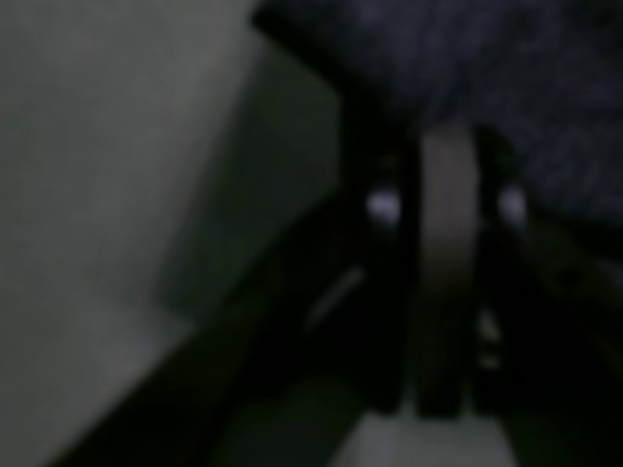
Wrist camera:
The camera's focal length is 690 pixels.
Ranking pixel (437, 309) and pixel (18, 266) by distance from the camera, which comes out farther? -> pixel (18, 266)
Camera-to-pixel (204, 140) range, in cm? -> 16
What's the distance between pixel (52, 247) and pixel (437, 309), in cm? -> 9
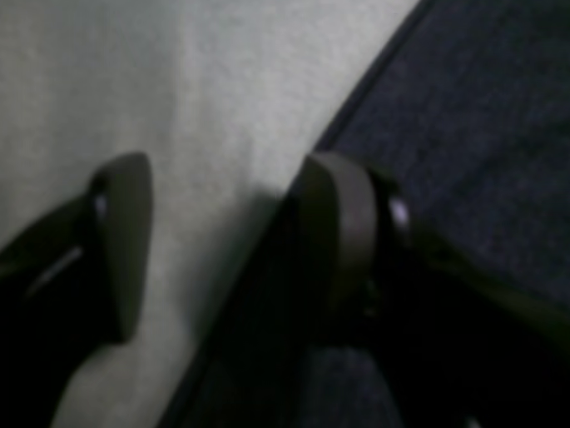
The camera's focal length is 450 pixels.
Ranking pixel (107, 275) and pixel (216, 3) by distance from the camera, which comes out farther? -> pixel (216, 3)
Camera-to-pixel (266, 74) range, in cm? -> 13
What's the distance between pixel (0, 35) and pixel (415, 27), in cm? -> 12
